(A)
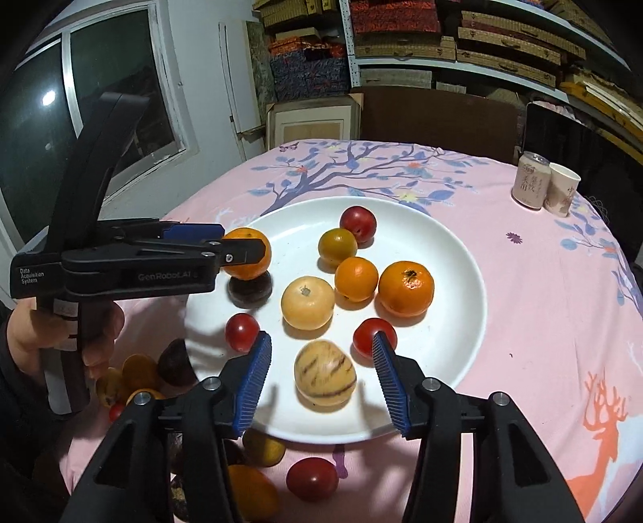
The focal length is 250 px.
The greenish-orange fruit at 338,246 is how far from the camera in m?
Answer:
0.224 meters.
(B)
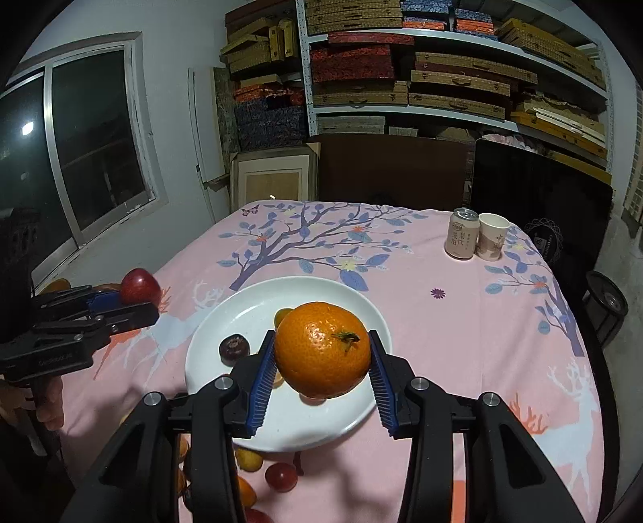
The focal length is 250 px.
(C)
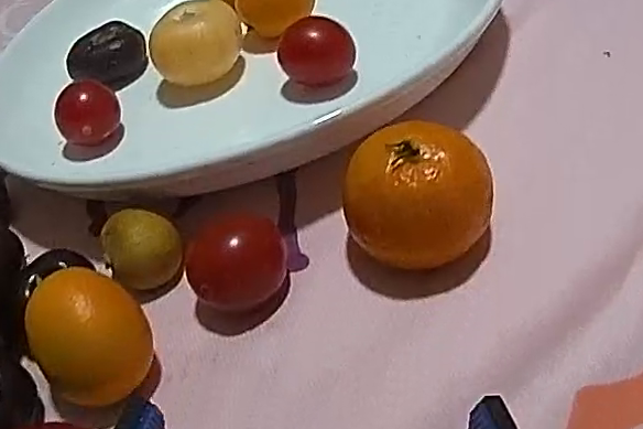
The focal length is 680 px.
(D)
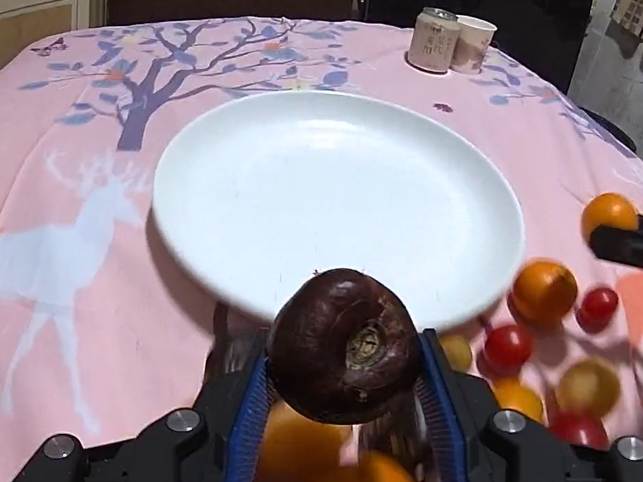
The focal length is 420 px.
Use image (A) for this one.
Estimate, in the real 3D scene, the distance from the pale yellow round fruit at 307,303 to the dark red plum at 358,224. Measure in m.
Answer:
0.105 meters.
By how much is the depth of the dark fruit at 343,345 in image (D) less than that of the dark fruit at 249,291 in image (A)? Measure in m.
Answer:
0.111 meters.
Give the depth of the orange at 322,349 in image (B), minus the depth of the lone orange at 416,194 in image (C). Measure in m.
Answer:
-0.087 meters.
